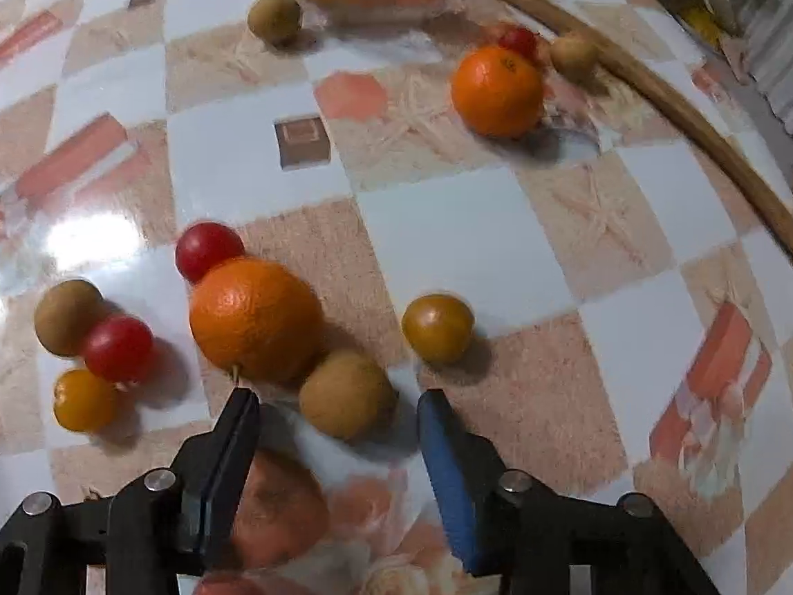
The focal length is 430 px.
50 mm of clearance, enough for the dark yellow tomato?
yes
Camera distance of the dark yellow tomato?
about 119 mm
Is the brown kiwi-like fruit nearer the camera than the wooden stick, or is it the reverse?
the brown kiwi-like fruit
